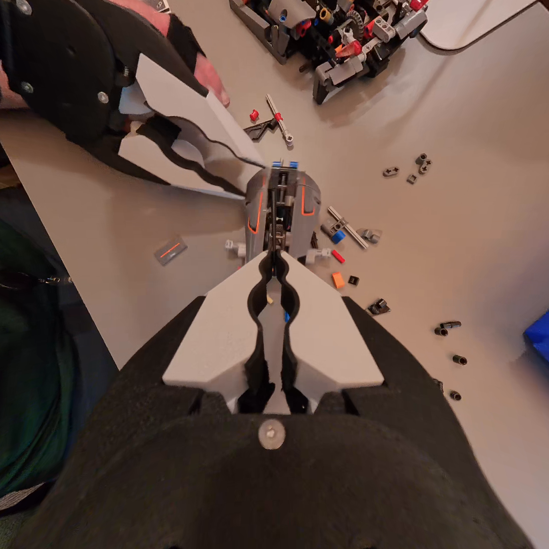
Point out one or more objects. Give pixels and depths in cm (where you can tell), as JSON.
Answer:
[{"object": "grey Lego sub-assembly", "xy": [309, 205], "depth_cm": 19.0}, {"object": "large Lego model", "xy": [341, 32]}]

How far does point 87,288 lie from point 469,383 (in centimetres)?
38.4

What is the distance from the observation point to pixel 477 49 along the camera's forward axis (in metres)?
0.245

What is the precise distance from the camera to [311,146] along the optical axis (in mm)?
245

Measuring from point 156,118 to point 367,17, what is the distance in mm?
241

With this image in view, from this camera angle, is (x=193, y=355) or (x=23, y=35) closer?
(x=193, y=355)

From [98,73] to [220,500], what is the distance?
0.213 m

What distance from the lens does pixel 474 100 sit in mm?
240

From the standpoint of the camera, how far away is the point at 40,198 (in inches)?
10.06

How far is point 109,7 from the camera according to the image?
0.124 meters

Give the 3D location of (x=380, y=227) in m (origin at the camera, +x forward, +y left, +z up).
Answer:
(0.231, -0.106, 0.047)

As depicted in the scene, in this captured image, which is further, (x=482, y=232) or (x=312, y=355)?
(x=482, y=232)

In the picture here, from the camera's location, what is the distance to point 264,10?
255 mm

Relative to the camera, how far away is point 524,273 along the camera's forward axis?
0.217m

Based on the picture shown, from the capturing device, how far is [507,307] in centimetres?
21.5

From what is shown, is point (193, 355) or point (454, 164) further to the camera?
point (454, 164)

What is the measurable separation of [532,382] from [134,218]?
415mm

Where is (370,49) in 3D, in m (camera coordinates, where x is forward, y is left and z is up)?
(0.226, -0.094, 0.221)
